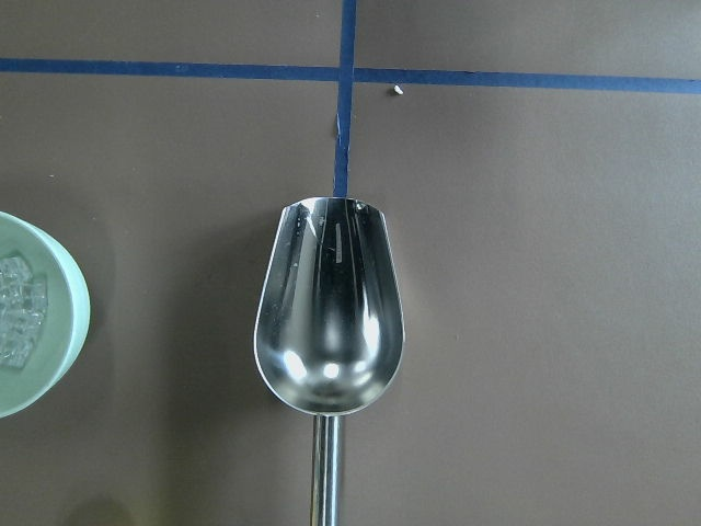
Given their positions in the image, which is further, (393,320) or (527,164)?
(527,164)

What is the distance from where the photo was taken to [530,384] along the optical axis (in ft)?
1.212

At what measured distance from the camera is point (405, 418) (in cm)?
37.2

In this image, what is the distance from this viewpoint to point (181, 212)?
1.235 ft

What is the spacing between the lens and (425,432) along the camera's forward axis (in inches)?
14.61

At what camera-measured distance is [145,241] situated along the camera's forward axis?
0.378 metres

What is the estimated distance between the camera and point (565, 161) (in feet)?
1.210

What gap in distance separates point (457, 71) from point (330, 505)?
0.311 meters

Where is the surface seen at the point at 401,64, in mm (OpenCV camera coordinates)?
(36, -145, 372)

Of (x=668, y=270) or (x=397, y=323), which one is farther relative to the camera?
(x=668, y=270)

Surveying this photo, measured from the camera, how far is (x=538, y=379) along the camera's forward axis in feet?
1.211

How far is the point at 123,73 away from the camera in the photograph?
0.378 m

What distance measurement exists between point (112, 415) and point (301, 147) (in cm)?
24.5

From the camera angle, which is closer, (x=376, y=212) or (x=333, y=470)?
(x=333, y=470)

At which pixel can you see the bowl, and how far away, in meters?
[33, 319], 0.369 meters

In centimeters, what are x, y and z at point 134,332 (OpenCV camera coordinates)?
(-16.2, 5.3, 37.8)

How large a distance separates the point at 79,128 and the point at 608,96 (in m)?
0.391

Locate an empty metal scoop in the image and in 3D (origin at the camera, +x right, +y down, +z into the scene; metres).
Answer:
(330, 328), at (-0.015, 0.045, 0.340)

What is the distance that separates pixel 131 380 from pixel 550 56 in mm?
390
